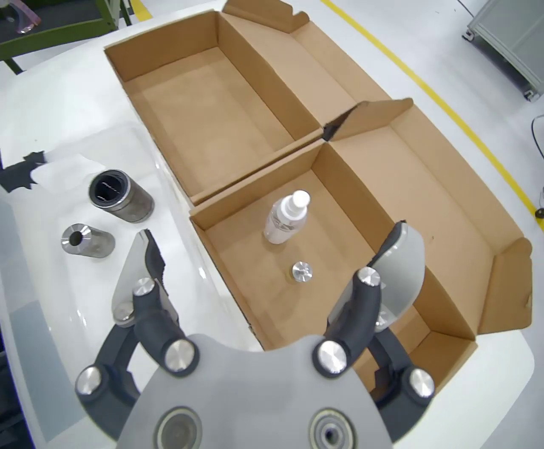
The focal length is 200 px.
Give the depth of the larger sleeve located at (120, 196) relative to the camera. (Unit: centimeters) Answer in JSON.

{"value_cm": 23.5}

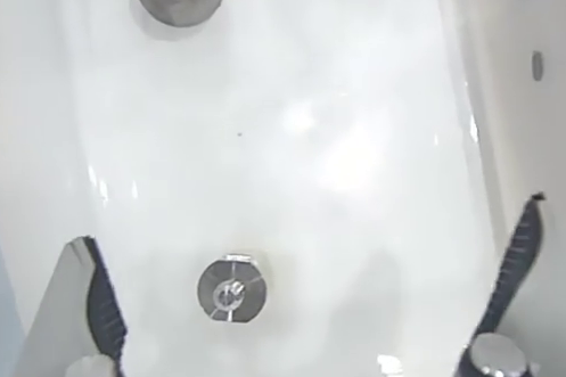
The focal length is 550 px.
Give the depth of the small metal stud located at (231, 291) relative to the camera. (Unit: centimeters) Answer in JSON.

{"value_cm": 19.6}

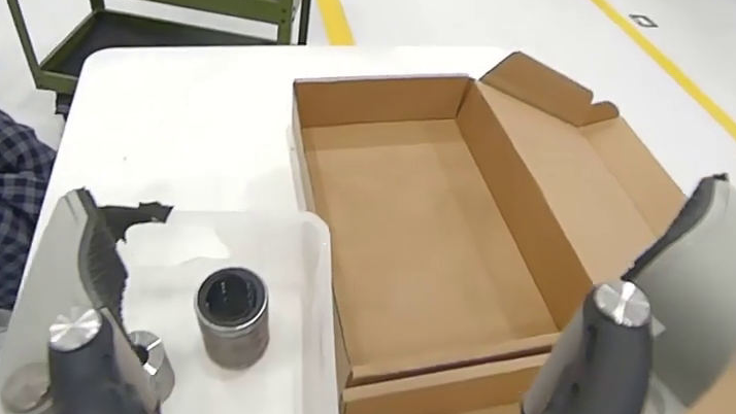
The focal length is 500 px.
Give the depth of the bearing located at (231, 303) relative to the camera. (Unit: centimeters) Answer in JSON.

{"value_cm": 36.4}

